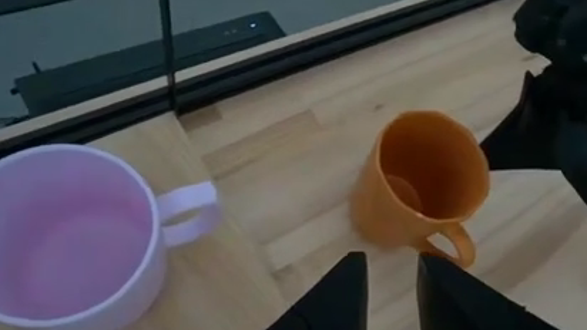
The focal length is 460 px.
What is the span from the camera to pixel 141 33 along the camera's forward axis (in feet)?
5.009

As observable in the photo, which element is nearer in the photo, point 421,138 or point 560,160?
point 560,160

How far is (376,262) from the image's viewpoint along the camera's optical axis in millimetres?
377

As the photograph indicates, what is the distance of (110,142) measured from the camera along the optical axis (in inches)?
13.38

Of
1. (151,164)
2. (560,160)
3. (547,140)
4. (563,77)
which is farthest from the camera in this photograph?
(151,164)

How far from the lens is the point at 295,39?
17.60 inches

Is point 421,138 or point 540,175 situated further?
point 540,175

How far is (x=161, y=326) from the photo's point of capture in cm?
28.9

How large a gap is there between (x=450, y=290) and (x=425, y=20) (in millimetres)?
473

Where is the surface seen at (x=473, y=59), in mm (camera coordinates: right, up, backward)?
(199, 117, -497)

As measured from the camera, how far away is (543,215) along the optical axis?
427 mm

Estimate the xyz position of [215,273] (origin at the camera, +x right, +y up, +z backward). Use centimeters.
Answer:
(-5.0, -7.2, -30.8)

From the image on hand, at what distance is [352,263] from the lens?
94mm

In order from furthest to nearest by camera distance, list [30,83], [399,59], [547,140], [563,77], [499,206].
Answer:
1. [30,83]
2. [399,59]
3. [499,206]
4. [547,140]
5. [563,77]

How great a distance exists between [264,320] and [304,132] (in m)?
0.179

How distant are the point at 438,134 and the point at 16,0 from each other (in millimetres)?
265

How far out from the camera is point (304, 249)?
1.220ft

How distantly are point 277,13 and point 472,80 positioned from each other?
1352 millimetres

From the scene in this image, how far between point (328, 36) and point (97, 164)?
27.7 cm

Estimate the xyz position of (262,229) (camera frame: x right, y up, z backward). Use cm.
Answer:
(-2.4, -5.2, -37.4)

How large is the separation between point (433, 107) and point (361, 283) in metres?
0.403

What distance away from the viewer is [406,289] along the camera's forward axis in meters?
0.372

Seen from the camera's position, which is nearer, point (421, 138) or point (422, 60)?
point (421, 138)
